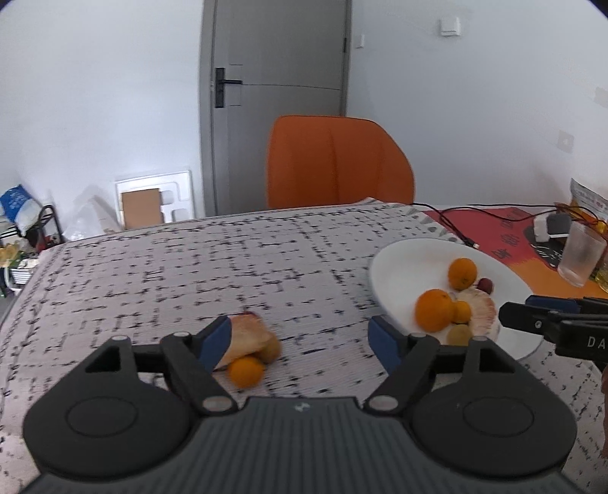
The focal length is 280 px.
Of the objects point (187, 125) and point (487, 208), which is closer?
point (487, 208)

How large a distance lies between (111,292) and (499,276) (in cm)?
46.6

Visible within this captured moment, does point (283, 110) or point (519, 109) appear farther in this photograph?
point (283, 110)

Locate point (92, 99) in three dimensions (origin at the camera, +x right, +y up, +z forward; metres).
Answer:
(-1.148, 0.848, 1.058)

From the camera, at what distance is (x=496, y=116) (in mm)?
699

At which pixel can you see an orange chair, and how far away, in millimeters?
(338, 163), 780 millimeters

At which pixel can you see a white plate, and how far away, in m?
(402,262), 0.314 m

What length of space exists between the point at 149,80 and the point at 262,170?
2.844 feet

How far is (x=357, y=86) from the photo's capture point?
1.432m

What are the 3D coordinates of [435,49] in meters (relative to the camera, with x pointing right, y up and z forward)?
(0.547, 0.837, 0.835)

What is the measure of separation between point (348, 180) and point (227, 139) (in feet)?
3.185

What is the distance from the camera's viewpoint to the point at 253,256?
0.351m

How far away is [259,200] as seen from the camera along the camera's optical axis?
67.23 inches

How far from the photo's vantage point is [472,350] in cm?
7.8

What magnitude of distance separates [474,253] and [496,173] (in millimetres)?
677

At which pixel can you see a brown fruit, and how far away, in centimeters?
(270, 349), 20.8 centimeters

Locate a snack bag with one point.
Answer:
(587, 201)

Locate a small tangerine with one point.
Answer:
(245,371)

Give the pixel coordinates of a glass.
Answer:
[579, 258]

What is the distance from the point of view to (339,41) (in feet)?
4.476

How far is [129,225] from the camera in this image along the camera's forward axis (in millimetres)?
1426

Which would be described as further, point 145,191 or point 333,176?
point 145,191

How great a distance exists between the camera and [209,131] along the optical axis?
4.614 feet
